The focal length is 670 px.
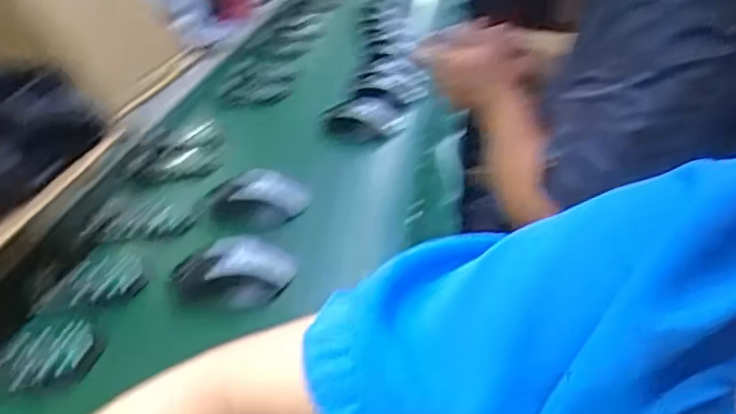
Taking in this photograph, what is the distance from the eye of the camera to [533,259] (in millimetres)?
277

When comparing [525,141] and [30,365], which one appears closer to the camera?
[30,365]

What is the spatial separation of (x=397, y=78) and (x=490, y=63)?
0.783 ft

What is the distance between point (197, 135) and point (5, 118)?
323mm

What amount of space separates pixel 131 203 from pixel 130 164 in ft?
0.329

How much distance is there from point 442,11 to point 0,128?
1.428 meters

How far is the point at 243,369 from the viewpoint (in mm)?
314

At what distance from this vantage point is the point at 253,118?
108.4 centimetres

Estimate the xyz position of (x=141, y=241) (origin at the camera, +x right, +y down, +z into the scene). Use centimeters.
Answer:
(-24.5, 3.7, 72.2)

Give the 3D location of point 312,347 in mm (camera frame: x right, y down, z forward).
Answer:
(-25, 62, 295)

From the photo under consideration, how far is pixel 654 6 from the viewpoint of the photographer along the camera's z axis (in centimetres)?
61.3

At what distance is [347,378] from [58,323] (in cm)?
41.2

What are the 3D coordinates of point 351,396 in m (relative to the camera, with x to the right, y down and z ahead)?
(-0.007, 0.080, 0.282)

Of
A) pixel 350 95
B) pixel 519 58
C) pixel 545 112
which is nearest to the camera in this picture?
pixel 545 112

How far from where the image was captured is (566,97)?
2.271 feet

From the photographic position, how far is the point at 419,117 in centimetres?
105.1

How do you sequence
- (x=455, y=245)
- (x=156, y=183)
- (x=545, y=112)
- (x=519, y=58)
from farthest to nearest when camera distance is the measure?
(x=519, y=58), (x=156, y=183), (x=545, y=112), (x=455, y=245)

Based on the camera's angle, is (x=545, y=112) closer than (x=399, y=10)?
Yes

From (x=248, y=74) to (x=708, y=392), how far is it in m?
1.053

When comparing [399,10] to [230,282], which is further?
[399,10]

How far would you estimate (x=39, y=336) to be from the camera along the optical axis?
580 mm

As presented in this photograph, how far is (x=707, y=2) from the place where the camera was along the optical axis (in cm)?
58.9

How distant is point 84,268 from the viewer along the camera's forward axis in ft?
2.214
